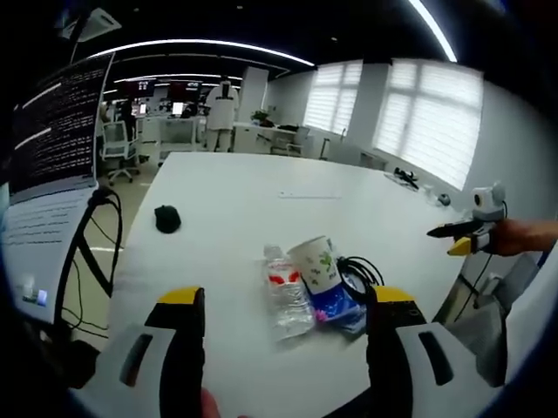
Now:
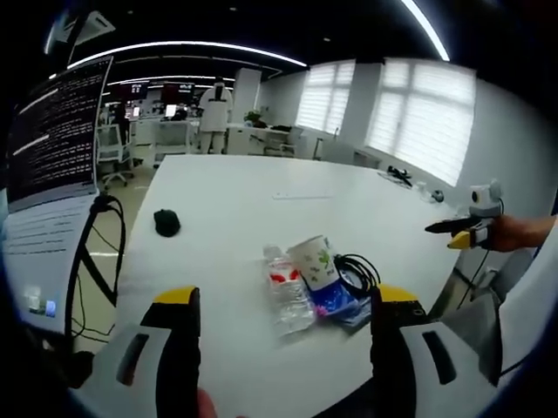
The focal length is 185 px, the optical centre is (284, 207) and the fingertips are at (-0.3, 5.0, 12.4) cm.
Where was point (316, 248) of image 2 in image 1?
[318, 250]
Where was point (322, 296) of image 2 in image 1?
[322, 300]
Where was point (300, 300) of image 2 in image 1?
[299, 303]
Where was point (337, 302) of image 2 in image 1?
[338, 307]
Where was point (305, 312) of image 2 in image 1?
[304, 316]
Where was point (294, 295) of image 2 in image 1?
[293, 298]
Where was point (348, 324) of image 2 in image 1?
[348, 330]
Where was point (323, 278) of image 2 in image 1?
[324, 281]
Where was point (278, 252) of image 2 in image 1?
[279, 253]
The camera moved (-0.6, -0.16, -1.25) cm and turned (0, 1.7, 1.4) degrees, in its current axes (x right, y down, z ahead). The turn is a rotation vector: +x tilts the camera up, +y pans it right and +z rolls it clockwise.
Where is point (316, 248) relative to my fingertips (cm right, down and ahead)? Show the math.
In image 1: (318, 250)
Lens distortion: small
Without the rotation = (318, 250) rotated by (0, -1.7, -1.4) degrees = (313, 249)
Parallax in x = 313 - 316 = -3 px, too small to triangulate
Depth by eye ≈ 28.5 cm
Right of the camera ≈ 5.1 cm
Down from the camera ≈ 6.4 cm
From the fingertips = (right, down, depth) - fingertips = (5.1, 6.4, 28.5) - (-0.3, 5.0, 12.4) = (5.4, 1.4, 16.1) cm
Is that point where the fingertips would close? no
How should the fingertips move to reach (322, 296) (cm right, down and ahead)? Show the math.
In image 1: (322, 300)
Lens distortion: too large to triangulate
Depth by eye ≈ 28.1 cm
Right of the camera ≈ 6.3 cm
Down from the camera ≈ 14.9 cm
From the fingertips = (right, down, depth) - fingertips = (6.3, 14.9, 28.1) - (-0.3, 5.0, 12.4) = (6.6, 9.9, 15.7) cm
Is that point where the fingertips would close? no
